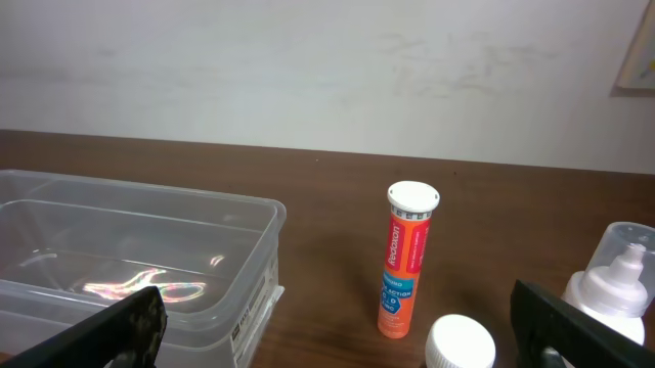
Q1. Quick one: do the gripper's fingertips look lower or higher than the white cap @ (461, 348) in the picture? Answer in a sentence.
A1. The gripper's fingertips are higher in the picture.

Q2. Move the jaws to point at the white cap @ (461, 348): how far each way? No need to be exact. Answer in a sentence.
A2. To center the white cap @ (461, 348) on the tool axis, the gripper moves 6 cm to the right and 6 cm down.

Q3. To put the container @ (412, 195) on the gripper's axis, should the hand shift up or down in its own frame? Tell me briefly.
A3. Move the gripper down.

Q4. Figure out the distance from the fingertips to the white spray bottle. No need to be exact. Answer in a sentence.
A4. The gap between the jaw tips and the white spray bottle is about 18 cm.

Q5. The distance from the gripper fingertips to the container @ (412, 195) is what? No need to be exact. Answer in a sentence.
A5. From the fingertips, the distance to the container @ (412, 195) comes to 14 cm.

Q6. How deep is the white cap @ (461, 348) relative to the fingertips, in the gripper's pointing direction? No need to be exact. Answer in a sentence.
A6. The white cap @ (461, 348) lies ahead of the gripper tips, along the gripper axis, by 3 cm.

